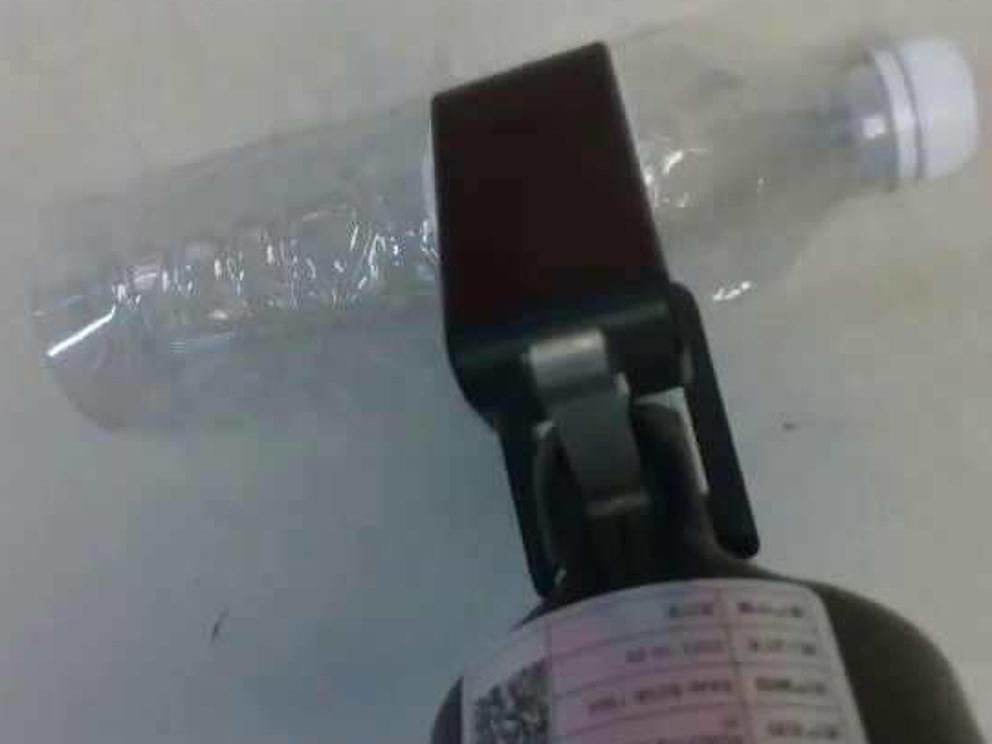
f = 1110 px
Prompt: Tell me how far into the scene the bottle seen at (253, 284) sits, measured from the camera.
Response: Approx. 0.263 meters.

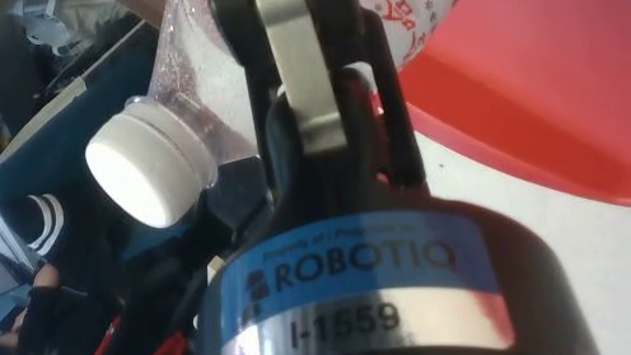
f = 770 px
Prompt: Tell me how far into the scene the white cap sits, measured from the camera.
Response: Approx. 0.221 meters.

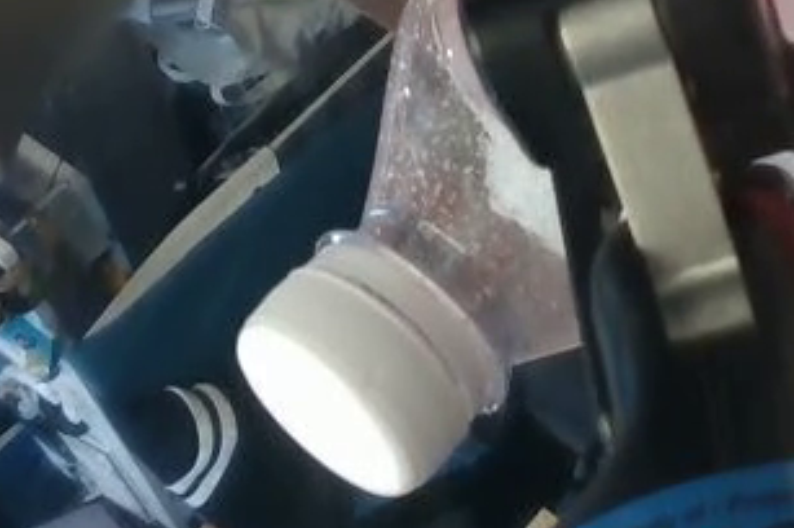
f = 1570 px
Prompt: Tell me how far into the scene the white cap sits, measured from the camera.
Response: Approx. 0.220 meters.

